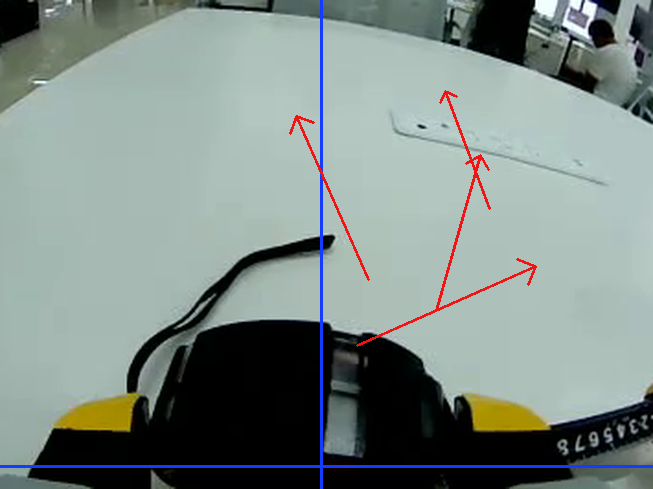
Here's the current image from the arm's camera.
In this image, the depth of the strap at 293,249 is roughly 0.241 m.
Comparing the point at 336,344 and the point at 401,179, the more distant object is the point at 401,179.
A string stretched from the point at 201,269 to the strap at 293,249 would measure 0.058 m.
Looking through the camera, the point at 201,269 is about 0.223 m away.
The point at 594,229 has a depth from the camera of 0.328 m.
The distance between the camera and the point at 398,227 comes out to 0.279 m.
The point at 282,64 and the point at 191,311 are 0.435 m apart.
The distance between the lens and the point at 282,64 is 0.517 m.
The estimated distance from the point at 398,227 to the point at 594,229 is 0.225 m.
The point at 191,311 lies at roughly 0.195 m from the camera.
